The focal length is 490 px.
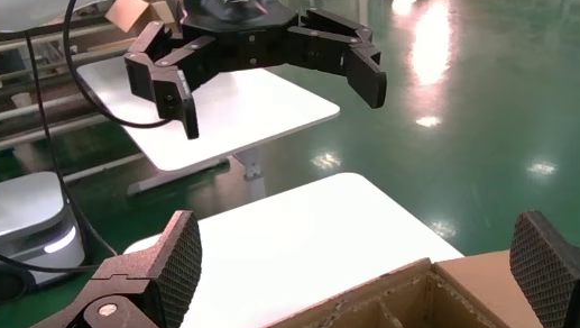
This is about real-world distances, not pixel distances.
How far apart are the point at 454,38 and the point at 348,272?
363.6cm

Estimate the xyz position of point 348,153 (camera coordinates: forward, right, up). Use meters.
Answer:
(2.655, 0.319, 0.055)

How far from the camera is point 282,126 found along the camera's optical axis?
1.435m

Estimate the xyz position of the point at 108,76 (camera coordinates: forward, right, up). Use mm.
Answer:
(1999, -712, 339)

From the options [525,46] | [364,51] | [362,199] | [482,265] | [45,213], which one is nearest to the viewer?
[364,51]

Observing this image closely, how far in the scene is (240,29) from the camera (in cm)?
32.2

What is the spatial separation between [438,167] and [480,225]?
0.481 meters

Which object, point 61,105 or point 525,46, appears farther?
point 525,46

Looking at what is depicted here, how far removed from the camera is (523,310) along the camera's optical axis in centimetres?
45.5

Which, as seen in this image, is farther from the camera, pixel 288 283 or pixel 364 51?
pixel 288 283

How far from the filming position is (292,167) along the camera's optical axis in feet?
8.461

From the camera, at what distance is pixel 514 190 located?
7.267 feet

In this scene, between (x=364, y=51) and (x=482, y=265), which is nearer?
(x=364, y=51)

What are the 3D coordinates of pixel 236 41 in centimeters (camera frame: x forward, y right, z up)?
(32.5, -3.4, 7.9)

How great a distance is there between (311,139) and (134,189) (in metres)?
0.995

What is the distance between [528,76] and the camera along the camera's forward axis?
129.91 inches

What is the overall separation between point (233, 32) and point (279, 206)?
842 millimetres

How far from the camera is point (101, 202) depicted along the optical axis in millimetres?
2491

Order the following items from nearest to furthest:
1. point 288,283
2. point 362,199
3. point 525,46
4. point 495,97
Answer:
point 288,283
point 362,199
point 495,97
point 525,46

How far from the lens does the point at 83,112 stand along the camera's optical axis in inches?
99.94

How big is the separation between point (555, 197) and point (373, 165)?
2.879 ft

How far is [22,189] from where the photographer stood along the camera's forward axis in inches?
80.59

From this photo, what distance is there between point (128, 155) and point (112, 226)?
0.614 metres
